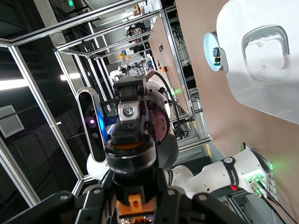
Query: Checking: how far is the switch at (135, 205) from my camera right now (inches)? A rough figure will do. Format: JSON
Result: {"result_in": 5}
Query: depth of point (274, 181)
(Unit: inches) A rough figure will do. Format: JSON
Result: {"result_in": 28}
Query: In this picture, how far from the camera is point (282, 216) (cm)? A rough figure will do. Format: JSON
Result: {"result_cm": 75}
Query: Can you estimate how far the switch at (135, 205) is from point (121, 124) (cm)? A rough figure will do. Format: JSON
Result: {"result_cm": 6}
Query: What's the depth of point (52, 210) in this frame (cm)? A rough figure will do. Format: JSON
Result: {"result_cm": 10}
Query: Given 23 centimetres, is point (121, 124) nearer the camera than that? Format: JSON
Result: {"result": true}
